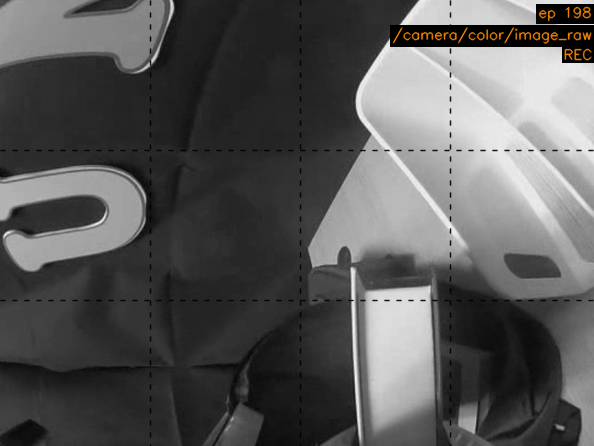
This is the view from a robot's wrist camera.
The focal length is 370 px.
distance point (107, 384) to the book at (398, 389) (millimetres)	866
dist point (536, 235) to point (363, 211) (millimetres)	379
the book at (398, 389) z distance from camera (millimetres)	116
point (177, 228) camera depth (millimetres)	652
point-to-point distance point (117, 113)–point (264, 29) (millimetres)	215
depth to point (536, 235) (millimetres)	274
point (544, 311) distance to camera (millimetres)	275
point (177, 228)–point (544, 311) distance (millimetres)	603
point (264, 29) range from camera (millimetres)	386
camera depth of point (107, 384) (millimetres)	710
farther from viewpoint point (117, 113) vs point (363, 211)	point (363, 211)
